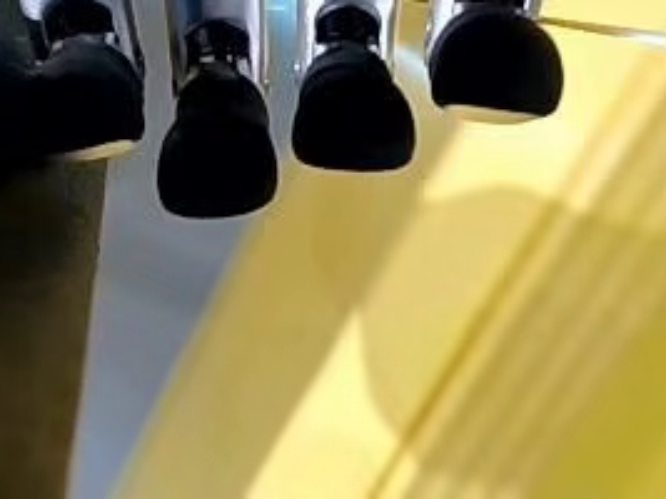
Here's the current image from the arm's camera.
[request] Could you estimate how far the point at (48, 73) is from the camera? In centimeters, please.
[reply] 10.6 centimeters.
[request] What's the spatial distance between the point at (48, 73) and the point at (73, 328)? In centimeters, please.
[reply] 4.1 centimeters.
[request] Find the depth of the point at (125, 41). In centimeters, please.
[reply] 11.9 centimeters.
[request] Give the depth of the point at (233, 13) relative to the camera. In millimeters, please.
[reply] 128 millimeters.
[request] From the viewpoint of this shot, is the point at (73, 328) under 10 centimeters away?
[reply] Yes.
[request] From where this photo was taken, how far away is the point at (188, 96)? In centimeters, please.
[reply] 12.3 centimeters.
